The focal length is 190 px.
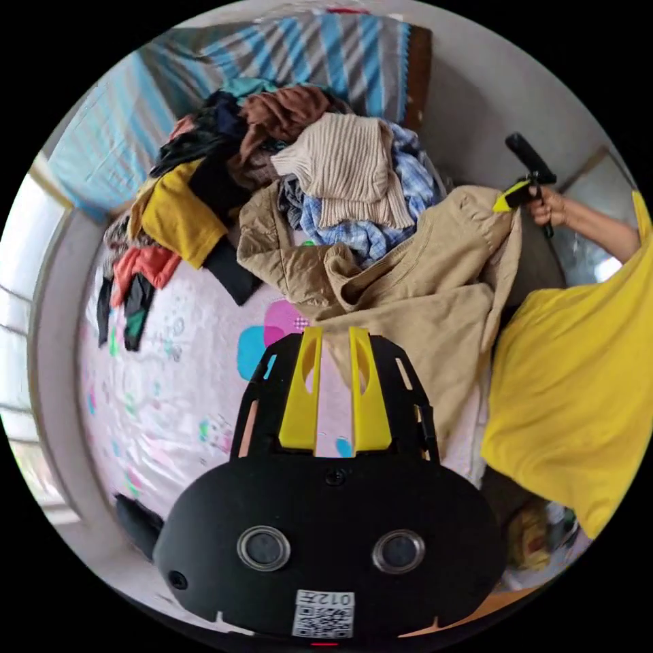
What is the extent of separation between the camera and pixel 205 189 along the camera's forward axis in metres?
0.396

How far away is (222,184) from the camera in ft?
1.413

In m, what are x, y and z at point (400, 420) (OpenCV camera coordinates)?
(0.029, 0.035, 0.069)

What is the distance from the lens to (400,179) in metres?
0.345

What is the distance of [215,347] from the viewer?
17.35 inches

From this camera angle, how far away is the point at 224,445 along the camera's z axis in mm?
397

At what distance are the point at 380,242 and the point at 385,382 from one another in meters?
0.379

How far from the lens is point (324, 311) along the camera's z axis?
371mm

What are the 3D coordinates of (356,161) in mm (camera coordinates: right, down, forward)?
(60, -378, 321)

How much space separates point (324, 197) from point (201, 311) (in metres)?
0.437

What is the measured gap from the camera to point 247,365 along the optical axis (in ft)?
1.382

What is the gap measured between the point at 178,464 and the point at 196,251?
660 mm

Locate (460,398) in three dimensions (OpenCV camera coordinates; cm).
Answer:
(26.4, 13.3, 31.9)

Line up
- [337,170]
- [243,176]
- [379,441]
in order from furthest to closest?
[243,176]
[337,170]
[379,441]

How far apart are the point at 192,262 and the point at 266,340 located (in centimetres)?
33.5

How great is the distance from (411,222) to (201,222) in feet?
1.730

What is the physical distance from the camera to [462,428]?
0.328 meters

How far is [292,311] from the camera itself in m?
0.424

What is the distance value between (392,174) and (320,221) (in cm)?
20.6

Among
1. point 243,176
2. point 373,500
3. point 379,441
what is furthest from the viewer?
point 243,176

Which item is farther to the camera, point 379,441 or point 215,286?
point 215,286

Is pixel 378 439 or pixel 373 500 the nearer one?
pixel 373 500
